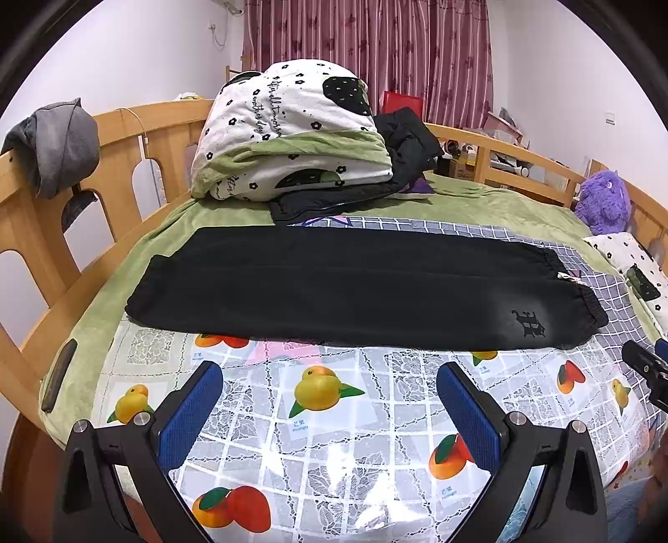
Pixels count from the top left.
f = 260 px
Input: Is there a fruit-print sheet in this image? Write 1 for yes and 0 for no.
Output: 1
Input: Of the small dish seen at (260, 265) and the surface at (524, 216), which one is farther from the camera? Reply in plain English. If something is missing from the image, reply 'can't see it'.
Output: can't see it
